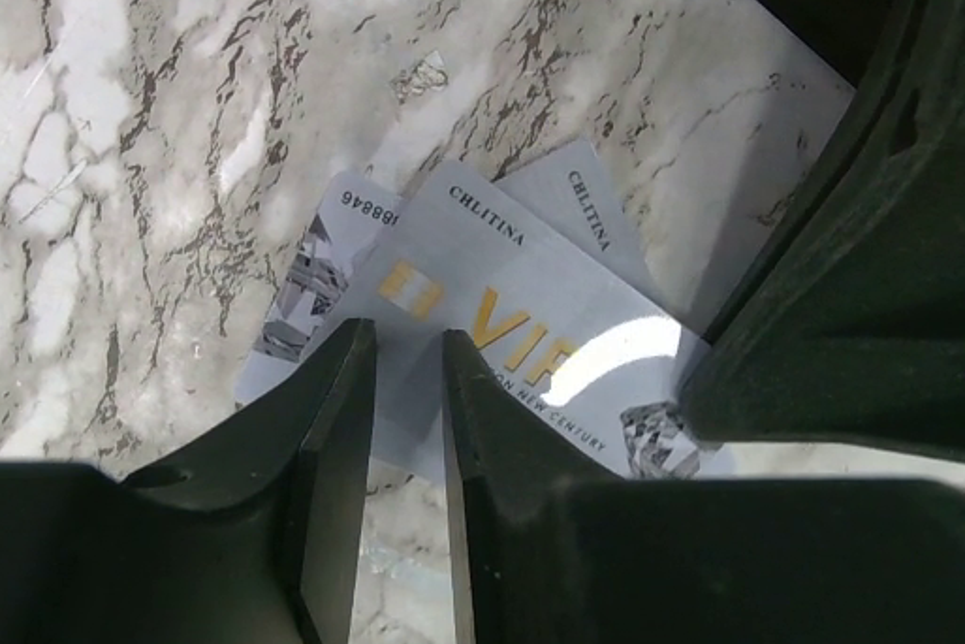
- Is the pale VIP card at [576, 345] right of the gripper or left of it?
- The answer is right.
